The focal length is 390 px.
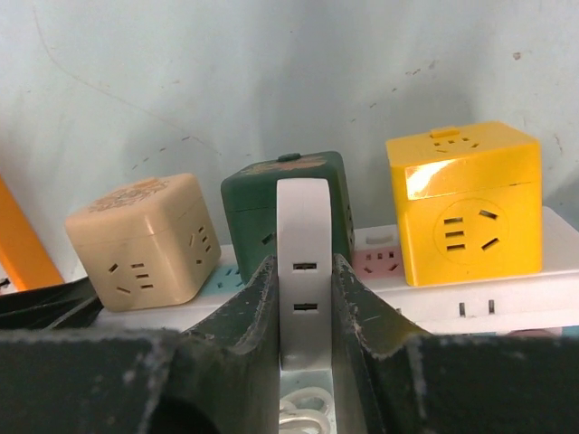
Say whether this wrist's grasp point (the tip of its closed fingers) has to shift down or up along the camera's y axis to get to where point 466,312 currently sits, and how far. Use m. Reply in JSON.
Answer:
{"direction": "down", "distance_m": 0.026}

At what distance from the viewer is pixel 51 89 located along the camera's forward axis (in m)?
0.29

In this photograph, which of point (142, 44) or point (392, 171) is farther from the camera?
point (142, 44)

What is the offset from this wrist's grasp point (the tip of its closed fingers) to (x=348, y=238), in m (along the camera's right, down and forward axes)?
(0.024, -0.007, 0.048)

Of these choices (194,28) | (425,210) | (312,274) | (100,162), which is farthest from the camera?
(100,162)

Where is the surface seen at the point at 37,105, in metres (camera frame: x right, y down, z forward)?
(-0.185, -0.082, 0.293)

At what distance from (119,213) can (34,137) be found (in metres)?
0.17

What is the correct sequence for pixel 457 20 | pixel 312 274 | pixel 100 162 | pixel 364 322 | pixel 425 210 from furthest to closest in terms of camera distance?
pixel 100 162 > pixel 457 20 > pixel 425 210 > pixel 312 274 > pixel 364 322

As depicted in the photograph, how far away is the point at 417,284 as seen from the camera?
0.568 ft

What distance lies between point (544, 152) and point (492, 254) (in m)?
0.11

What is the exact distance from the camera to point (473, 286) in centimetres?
16.9

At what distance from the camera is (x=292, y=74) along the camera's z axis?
24.8 cm

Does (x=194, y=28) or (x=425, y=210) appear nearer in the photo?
(x=425, y=210)

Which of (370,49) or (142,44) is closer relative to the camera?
(370,49)

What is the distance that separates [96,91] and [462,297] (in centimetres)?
27.1

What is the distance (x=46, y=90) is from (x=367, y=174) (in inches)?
9.40

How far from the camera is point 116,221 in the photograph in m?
0.19

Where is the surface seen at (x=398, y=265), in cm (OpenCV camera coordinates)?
(5.6, 2.5, 19.8)

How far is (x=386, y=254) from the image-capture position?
21.3 centimetres

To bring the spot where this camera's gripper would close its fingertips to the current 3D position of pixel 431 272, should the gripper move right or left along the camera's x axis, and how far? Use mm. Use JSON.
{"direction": "right", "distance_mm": 56}

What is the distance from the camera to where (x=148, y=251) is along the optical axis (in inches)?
7.52

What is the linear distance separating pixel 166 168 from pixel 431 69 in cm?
18.9

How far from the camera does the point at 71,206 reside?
305 mm

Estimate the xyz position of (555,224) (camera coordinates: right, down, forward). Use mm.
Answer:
(145, 4, 203)

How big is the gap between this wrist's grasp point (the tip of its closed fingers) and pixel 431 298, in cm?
6.4

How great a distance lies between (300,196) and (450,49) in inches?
6.56

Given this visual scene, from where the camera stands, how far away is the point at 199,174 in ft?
0.91
